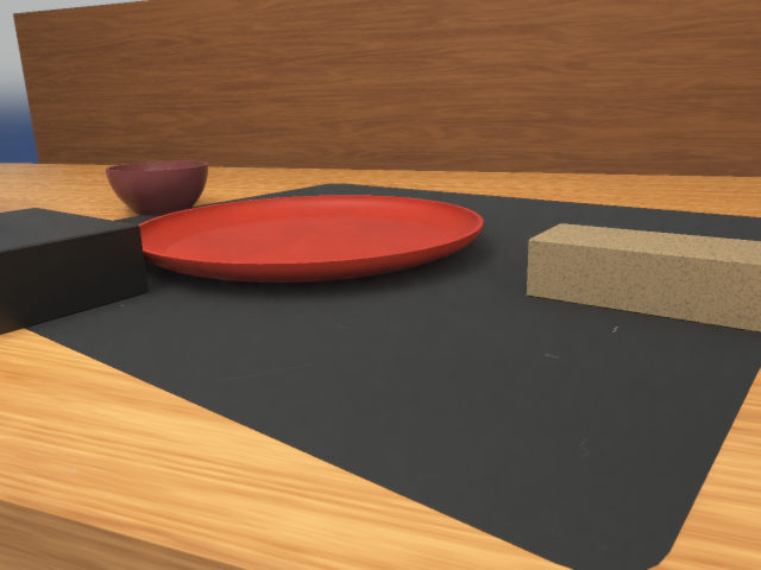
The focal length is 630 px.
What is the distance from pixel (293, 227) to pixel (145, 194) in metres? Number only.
0.147
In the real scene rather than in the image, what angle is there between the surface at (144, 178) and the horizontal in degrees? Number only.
83
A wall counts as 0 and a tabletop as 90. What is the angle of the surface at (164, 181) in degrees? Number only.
11
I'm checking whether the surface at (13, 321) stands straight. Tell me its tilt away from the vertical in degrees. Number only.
0
